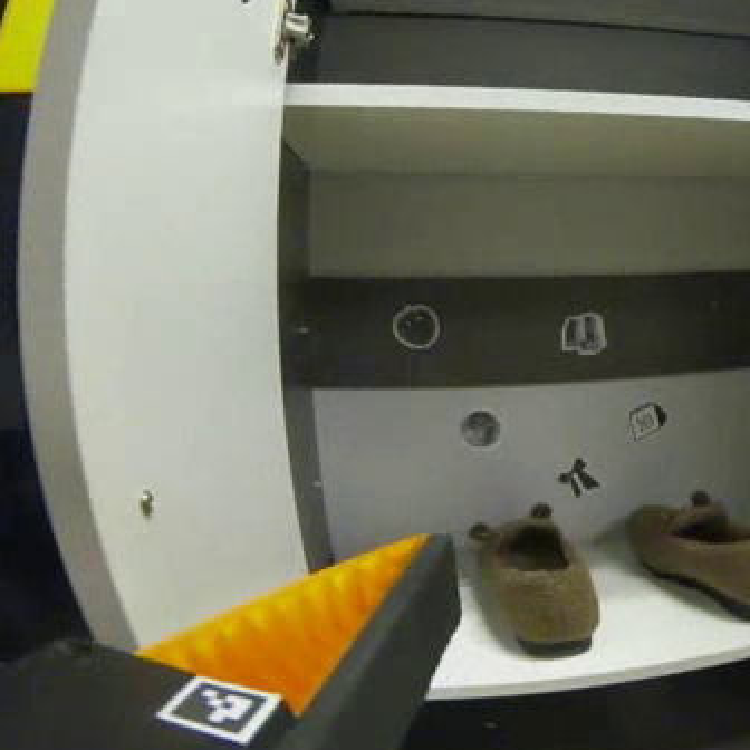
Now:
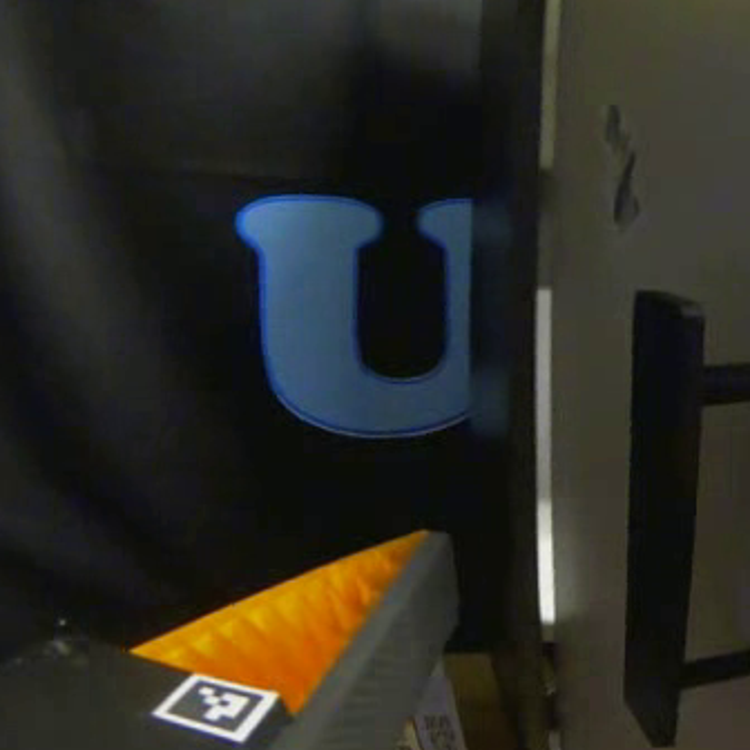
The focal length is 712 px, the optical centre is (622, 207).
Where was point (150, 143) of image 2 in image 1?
hidden
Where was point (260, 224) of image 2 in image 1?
hidden
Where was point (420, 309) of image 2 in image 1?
hidden
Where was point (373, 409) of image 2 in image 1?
hidden
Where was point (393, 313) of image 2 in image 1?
hidden
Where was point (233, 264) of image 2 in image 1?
hidden
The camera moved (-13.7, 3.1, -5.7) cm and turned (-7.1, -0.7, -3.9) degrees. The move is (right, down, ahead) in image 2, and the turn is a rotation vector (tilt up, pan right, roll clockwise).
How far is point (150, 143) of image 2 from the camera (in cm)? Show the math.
Same point in image 1: hidden, so can't triangulate
Depth by eye ≈ 66.1 cm
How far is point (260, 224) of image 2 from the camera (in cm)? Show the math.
Same point in image 1: hidden, so can't triangulate
Depth by eye ≈ 68.8 cm
